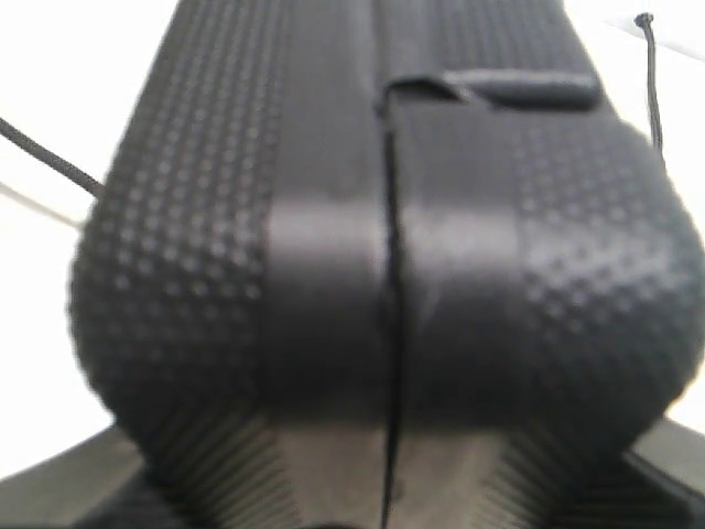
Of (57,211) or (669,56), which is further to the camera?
(669,56)

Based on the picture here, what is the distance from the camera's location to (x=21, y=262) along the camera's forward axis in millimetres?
303

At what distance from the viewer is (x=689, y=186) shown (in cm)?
43.0

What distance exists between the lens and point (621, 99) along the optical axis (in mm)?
491

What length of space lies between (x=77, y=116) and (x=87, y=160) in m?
0.045

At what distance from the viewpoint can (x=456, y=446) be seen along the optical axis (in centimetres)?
5.2

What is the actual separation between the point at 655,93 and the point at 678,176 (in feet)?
0.361

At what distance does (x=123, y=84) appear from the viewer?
0.407m

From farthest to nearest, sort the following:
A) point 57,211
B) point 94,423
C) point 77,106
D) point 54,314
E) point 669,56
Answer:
point 669,56
point 77,106
point 57,211
point 54,314
point 94,423

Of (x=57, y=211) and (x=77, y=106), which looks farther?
(x=77, y=106)

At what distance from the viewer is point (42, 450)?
24.9 centimetres

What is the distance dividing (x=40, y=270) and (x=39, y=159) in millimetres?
85

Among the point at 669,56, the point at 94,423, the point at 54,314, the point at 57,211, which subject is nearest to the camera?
the point at 94,423

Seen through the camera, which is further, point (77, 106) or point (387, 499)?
point (77, 106)

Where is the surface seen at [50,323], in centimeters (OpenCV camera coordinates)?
(-15.7, 4.1, 28.5)

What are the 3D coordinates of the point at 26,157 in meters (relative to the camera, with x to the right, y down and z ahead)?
(-0.207, -0.055, 0.349)

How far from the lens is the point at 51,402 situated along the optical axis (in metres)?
0.261

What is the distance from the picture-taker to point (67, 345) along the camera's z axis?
0.917 feet

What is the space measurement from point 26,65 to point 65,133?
0.082 metres

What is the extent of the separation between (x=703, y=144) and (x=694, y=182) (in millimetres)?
56

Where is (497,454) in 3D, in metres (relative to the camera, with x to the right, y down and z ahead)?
(0.014, 0.020, 0.053)

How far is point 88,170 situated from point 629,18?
0.509m

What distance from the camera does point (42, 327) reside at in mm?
283
